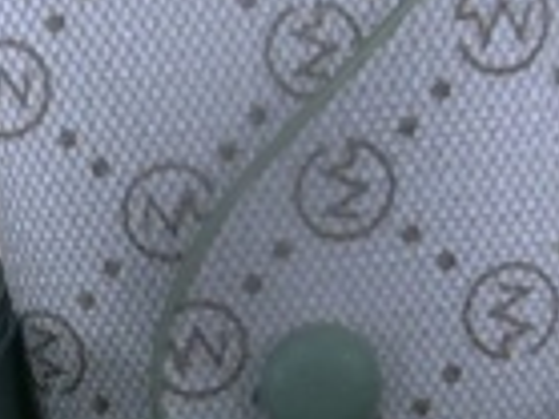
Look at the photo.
estimated depth of the point at (243,348): 0.073 m.
line length the point at (512,118) to the point at (142,195): 0.030 m.
measured distance the point at (428,54) to the point at (484,328): 0.023 m.
the point at (295,58) depth from viewpoint: 0.070 m.
